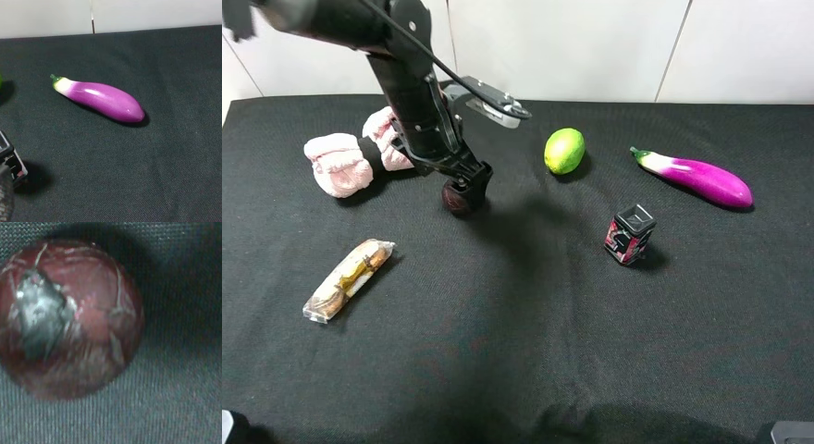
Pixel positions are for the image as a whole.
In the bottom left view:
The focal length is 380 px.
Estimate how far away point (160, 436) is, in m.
0.19
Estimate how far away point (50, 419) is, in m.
0.19
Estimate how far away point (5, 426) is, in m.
0.19
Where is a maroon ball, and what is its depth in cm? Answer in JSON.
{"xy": [63, 319], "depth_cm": 11.9}
